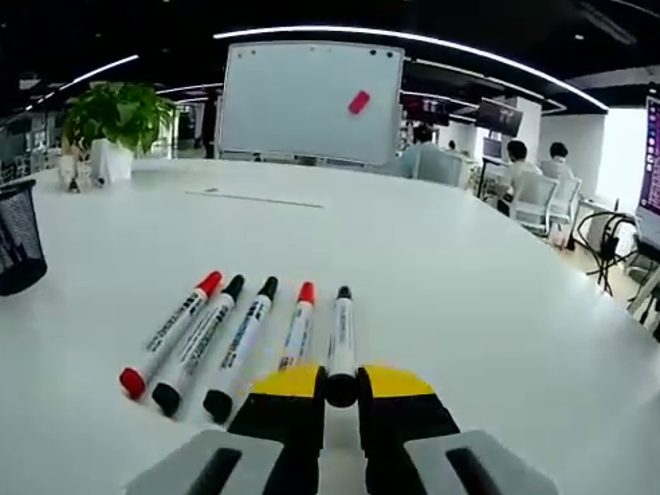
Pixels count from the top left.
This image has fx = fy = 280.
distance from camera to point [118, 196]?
It's 48.7 cm away.

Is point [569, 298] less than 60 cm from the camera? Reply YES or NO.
YES.

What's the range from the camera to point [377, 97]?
Somewhere near 116.9 cm.

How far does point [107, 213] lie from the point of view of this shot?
37.8 cm.

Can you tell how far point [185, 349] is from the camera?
14.2 cm from the camera.

